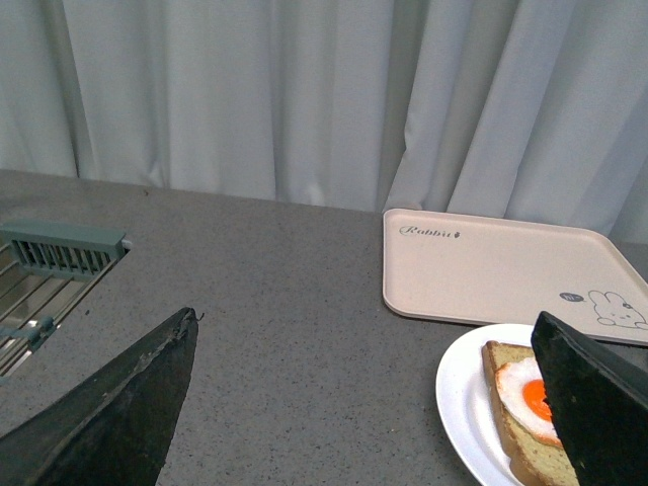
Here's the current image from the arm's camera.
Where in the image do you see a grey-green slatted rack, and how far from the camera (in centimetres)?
column 61, row 248, 60.4 cm
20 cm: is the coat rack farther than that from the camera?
not in view
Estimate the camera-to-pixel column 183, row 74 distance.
about 63.1 cm
